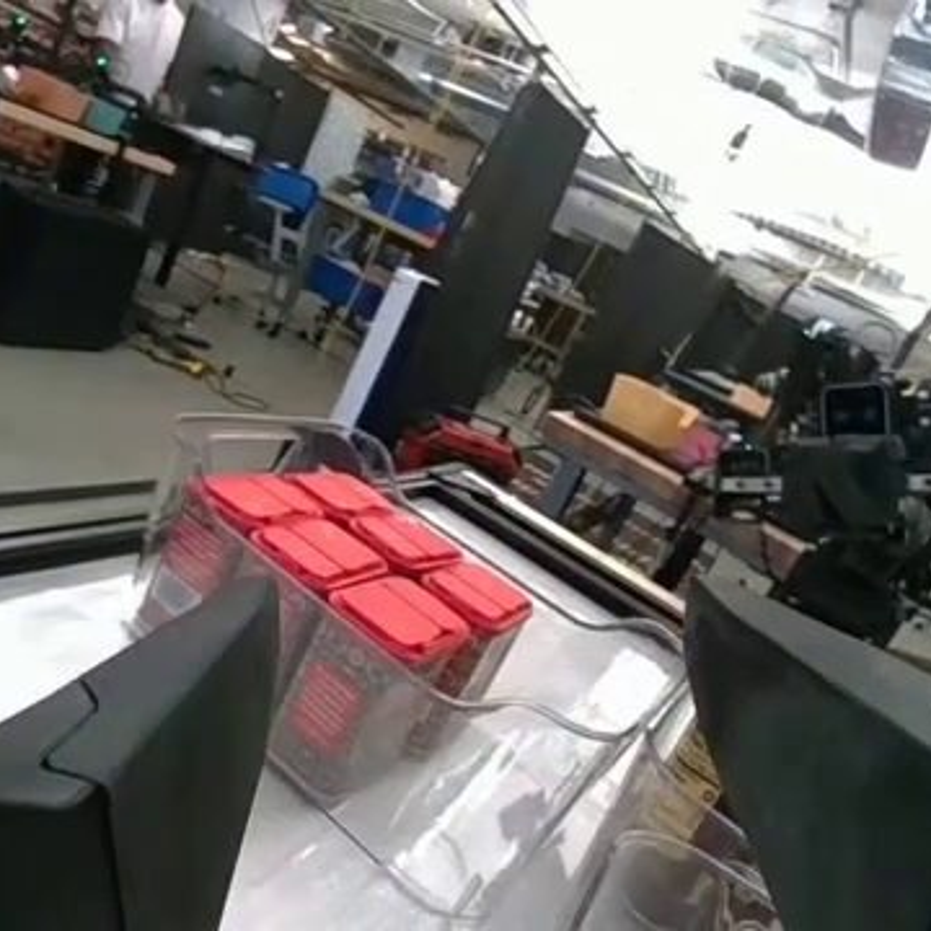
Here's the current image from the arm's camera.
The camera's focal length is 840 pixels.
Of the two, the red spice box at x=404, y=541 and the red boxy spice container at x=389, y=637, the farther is the red spice box.
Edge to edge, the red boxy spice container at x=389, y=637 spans 6 centimetres.
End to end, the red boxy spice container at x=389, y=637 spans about 10 centimetres.
